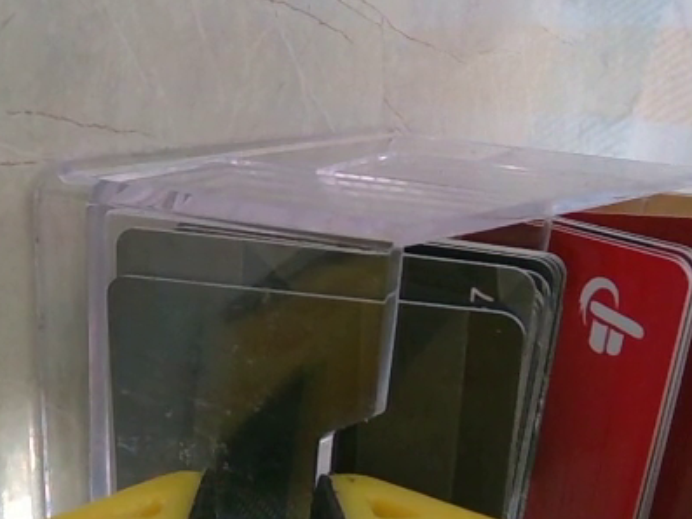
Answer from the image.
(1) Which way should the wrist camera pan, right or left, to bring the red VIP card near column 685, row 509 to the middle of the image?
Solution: right
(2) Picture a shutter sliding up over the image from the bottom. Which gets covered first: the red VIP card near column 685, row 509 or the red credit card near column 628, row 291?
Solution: the red VIP card
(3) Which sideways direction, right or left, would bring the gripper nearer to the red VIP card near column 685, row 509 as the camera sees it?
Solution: right
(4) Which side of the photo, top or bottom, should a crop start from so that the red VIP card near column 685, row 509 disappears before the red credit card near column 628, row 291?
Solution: bottom
